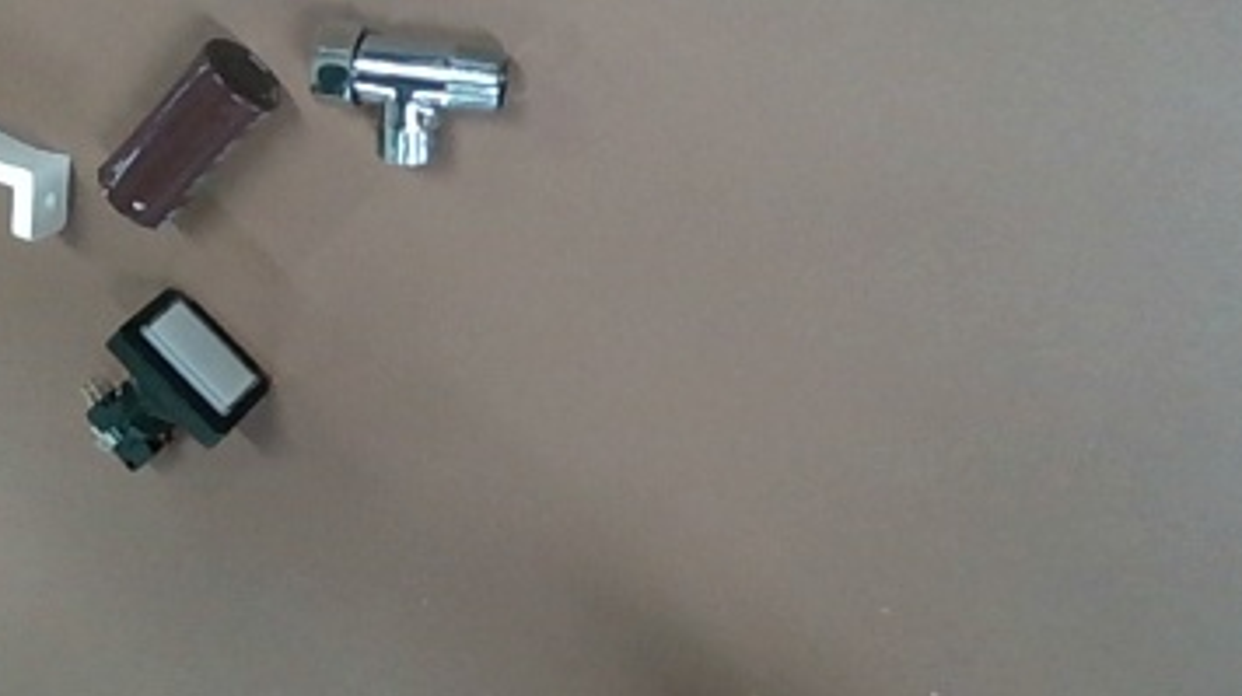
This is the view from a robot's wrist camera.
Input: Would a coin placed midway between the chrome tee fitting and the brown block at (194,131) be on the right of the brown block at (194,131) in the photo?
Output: yes
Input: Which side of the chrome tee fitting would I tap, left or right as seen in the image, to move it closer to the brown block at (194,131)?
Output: right
